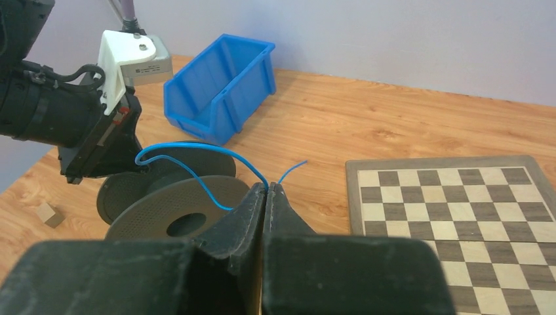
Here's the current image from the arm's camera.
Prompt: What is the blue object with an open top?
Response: It is a plastic storage bin.

Prompt: Along the viewing direction, how far away is the spool at pixel (151, 216)? (Unit: millimetres) Number only.
Response: 339

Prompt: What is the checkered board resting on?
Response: The wooden table.

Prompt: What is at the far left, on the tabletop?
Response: It is a small wooden block.

Prompt: What's nearer the camera in this picture, the spot at (516, 126) or the spot at (208, 192)?
Response: spot at (208, 192)

